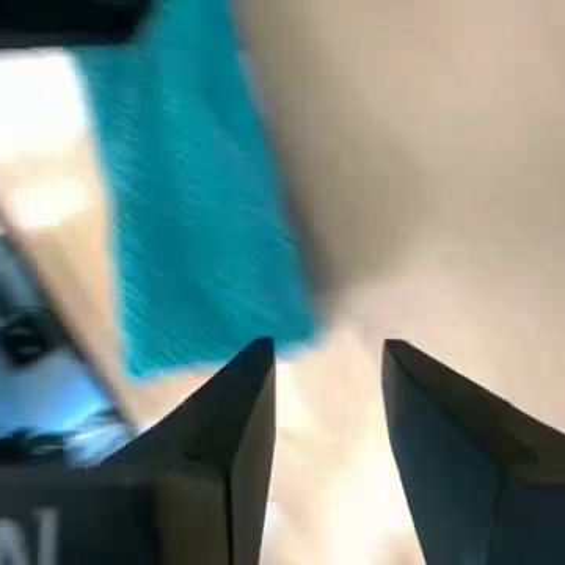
need to line the fingers up with the teal towel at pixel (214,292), which way, left or right?
[A] left [B] right
A
